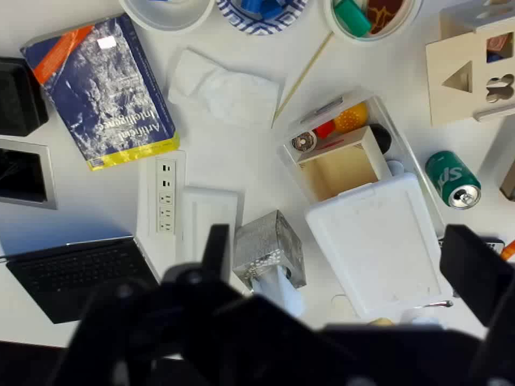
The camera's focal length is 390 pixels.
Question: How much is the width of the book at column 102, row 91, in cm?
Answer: 18.6 centimeters

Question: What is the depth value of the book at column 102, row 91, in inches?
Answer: 26.5 inches

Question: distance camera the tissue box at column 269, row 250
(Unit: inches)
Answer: 29.3 inches

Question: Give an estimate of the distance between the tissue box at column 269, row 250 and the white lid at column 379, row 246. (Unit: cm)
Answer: 20.5 centimeters

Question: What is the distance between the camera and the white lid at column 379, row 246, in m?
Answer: 0.738 meters

